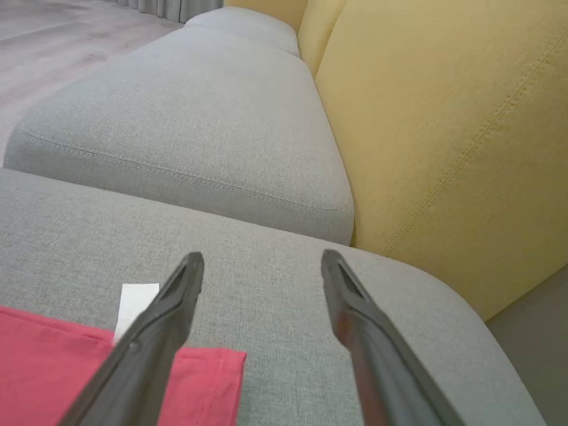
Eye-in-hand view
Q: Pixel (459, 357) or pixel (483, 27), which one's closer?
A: pixel (459, 357)
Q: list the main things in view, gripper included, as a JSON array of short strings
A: ["grey sofa seat", "yellow sofa backrest", "red cloth", "white tag", "gripper fingers", "floor", "grey curtain"]
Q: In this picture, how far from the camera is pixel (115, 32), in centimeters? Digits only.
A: 203.8
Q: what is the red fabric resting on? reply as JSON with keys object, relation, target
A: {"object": "red cloth", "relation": "on", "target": "grey sofa seat"}
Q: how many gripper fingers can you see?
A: There are two gripper fingers in view.
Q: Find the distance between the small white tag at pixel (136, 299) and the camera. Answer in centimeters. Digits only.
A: 18.8
